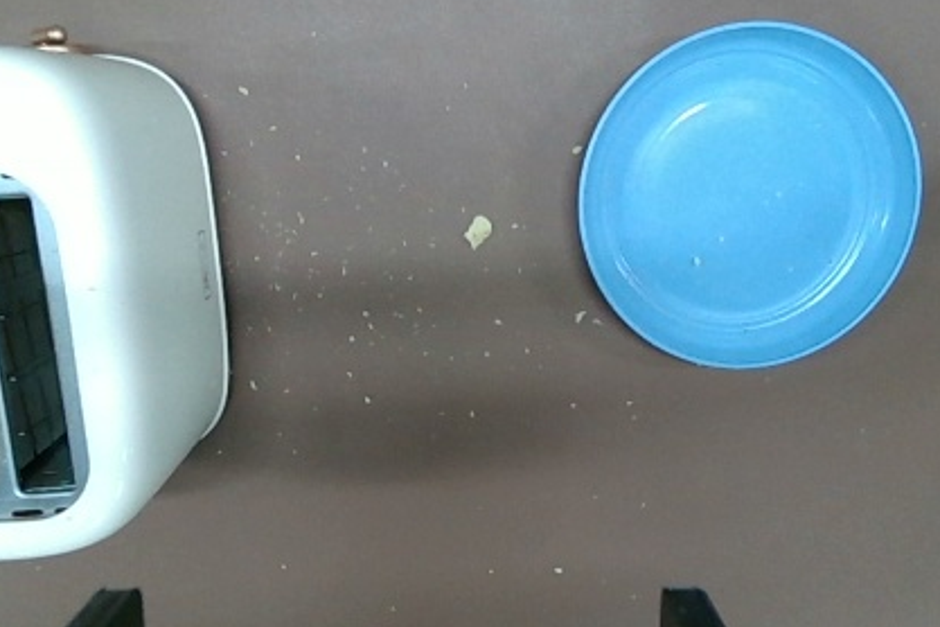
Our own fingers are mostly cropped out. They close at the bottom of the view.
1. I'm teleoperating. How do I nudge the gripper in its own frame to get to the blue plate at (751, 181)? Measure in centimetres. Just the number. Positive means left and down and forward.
-18.0, -8.6, 35.7
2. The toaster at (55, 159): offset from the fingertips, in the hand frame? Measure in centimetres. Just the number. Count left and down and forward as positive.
15.3, -9.2, 19.3
